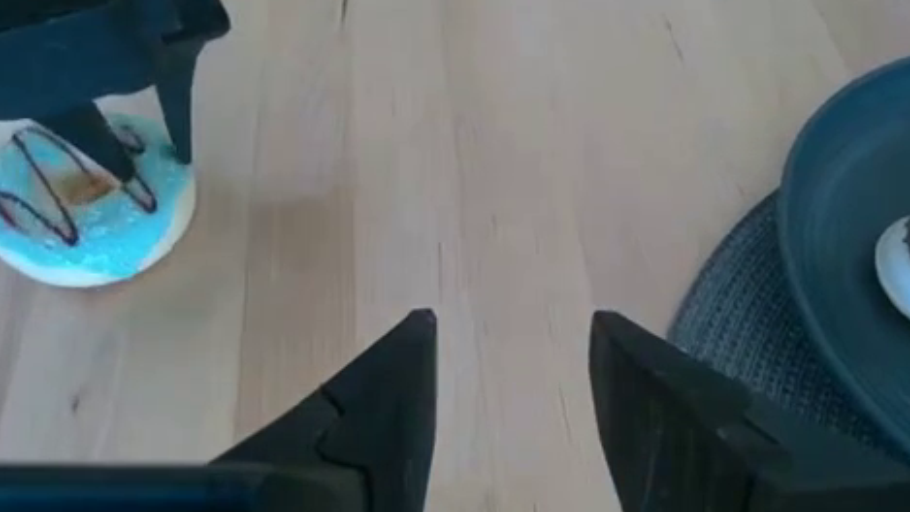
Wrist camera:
[INFO] the dark plate seen at (x=843, y=289) L/R: right
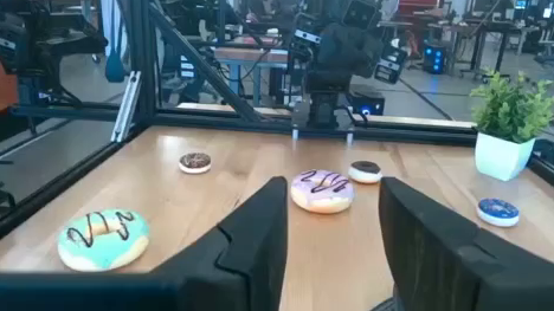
[INFO] the green donut seen at (x=102, y=239) L/R: left
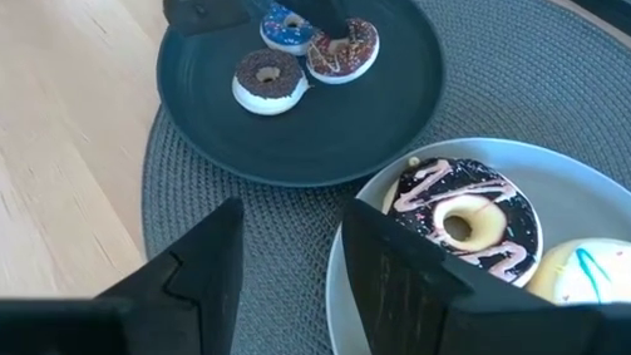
[INFO] the chocolate-iced donut seen at (x=463, y=221) L/R: right
